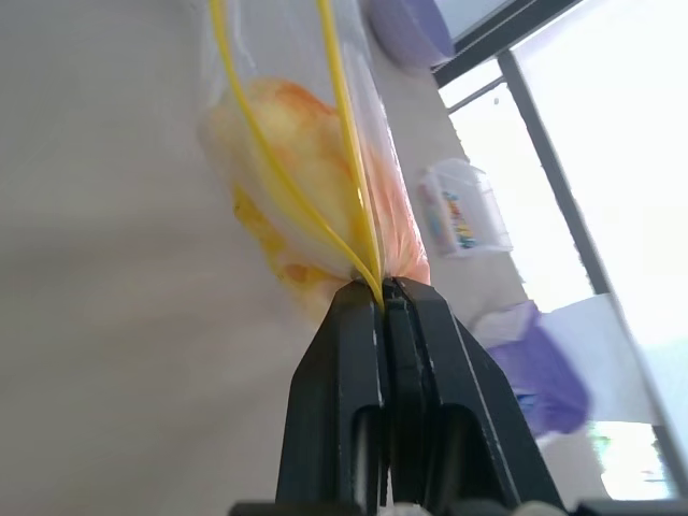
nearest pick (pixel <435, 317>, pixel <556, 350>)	pixel <435, 317>
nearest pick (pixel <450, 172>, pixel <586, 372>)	pixel <586, 372>
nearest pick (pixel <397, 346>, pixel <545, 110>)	pixel <397, 346>
